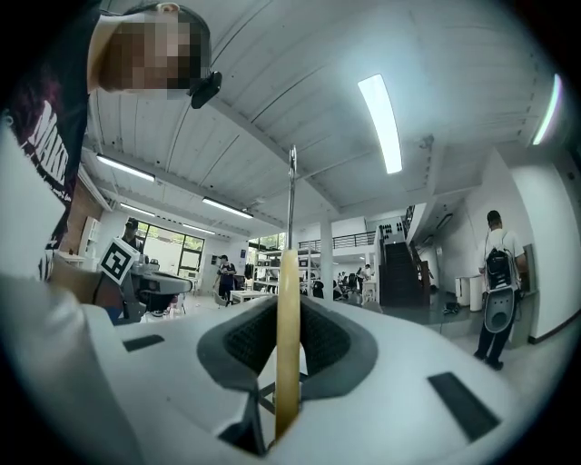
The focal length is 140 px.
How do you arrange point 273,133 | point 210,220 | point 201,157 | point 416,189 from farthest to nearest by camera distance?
point 210,220, point 416,189, point 201,157, point 273,133

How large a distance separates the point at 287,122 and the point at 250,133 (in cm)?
44.3

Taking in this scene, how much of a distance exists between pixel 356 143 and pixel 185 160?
263.8cm

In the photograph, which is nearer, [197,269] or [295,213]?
[295,213]

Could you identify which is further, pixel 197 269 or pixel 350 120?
pixel 197 269

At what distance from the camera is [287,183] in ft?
8.055

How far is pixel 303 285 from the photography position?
280.6cm

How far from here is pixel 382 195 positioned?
254.7 cm

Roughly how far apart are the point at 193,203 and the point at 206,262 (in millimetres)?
2986

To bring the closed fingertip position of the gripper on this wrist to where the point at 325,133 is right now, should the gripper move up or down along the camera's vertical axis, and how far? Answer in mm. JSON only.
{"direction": "up", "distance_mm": 1234}

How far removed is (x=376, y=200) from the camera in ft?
8.785

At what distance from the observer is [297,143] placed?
161.3cm

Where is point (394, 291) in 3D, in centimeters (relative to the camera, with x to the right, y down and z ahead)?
(351.7, 205.6, 376.4)

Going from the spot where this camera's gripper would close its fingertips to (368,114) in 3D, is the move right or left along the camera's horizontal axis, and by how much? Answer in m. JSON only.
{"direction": "right", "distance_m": 0.854}

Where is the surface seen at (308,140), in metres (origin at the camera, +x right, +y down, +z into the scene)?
(0.227, -1.149, 1.560)

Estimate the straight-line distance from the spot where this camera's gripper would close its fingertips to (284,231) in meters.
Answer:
4.367

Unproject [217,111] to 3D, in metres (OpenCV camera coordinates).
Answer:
(-0.724, -1.184, 1.009)

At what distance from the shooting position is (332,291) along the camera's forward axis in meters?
2.920

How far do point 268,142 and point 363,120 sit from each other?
115.6cm

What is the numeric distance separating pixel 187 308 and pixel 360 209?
5222 millimetres

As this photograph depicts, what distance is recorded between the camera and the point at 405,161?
5.229 feet

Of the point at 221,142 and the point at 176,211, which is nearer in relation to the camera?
the point at 221,142

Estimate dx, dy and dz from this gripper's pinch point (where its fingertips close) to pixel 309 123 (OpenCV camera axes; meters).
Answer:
(0.221, -1.281, 1.221)

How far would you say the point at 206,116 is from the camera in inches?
46.85

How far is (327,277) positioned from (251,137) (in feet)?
9.654

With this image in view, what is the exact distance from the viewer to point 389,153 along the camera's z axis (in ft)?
3.766

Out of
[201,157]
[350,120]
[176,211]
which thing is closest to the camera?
[350,120]
